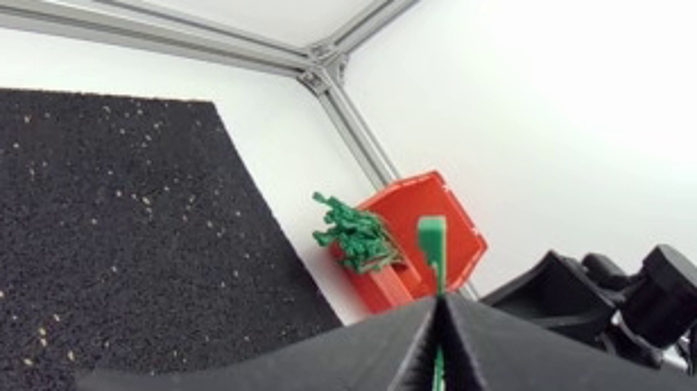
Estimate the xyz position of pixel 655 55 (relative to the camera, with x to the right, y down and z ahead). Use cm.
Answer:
(49.6, -23.0, 70.9)

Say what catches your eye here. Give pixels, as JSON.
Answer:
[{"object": "red box", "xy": [406, 220]}]

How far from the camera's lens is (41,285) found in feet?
0.944

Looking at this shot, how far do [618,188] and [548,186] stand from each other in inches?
4.73

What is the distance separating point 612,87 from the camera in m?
0.746

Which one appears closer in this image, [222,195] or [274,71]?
[222,195]

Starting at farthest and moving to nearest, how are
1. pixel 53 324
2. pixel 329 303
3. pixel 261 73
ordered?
pixel 261 73, pixel 329 303, pixel 53 324

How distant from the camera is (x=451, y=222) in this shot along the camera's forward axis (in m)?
0.755

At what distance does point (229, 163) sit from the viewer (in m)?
0.548

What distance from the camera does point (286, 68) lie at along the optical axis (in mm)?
840

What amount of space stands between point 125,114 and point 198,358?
23.3cm

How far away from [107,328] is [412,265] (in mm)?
544

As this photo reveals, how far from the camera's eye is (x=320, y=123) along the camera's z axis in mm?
858

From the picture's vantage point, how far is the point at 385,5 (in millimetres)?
856

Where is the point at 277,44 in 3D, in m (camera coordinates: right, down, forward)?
(-0.121, -0.242, 0.803)

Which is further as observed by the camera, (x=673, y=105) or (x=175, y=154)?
(x=673, y=105)

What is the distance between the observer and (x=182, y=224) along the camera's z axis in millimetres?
437

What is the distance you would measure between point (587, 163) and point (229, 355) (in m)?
0.649
